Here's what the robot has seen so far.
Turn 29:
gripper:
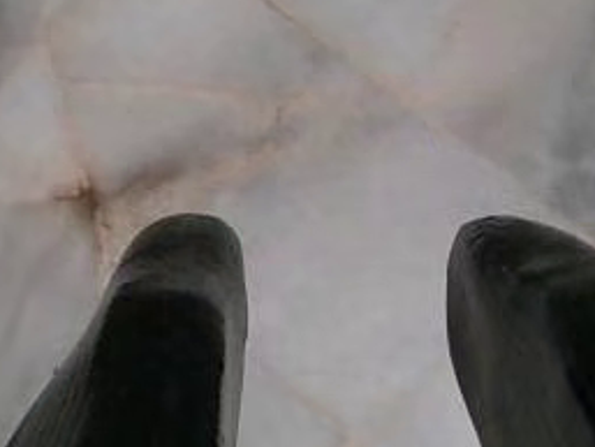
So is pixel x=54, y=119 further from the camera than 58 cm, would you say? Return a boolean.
True

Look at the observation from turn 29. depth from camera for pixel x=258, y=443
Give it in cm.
68.0 cm.

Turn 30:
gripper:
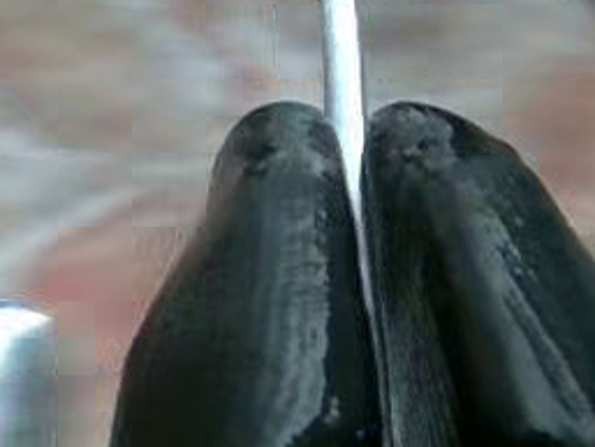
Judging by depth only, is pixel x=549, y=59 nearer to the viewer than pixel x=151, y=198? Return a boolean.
False

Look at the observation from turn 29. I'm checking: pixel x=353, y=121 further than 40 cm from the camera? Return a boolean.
True

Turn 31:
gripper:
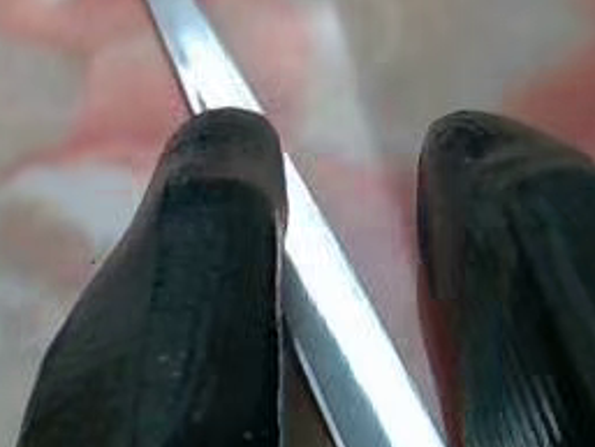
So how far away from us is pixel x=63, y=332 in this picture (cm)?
8.7 cm.

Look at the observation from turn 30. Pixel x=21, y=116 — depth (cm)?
34.0 cm.

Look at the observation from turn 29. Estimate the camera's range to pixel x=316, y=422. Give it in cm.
68.5 cm.

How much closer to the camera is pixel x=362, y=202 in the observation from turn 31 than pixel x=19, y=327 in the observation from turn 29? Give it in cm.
58.5 cm.

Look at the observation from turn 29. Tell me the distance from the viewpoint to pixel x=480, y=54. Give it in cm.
77.0 cm.

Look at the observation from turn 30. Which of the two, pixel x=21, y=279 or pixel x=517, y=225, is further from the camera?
Pixel x=21, y=279.

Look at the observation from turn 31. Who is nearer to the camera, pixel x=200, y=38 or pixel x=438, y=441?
Pixel x=438, y=441.

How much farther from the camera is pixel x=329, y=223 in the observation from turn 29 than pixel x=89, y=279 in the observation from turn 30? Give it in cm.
45.5 cm.

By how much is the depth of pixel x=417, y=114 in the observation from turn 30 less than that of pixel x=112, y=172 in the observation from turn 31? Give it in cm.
2.1 cm.

